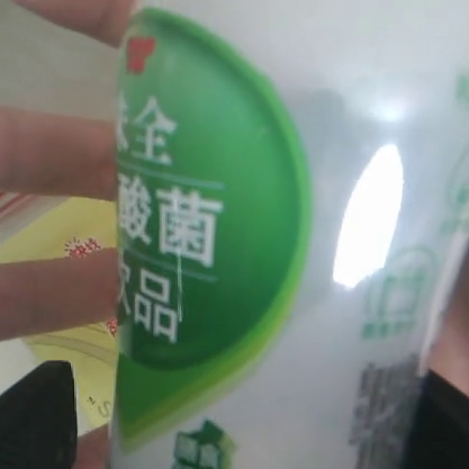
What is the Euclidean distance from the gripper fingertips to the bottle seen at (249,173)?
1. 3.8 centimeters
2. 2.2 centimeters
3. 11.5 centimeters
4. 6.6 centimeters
4
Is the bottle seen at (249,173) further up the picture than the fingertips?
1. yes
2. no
1
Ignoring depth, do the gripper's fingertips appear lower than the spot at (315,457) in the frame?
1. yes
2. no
2
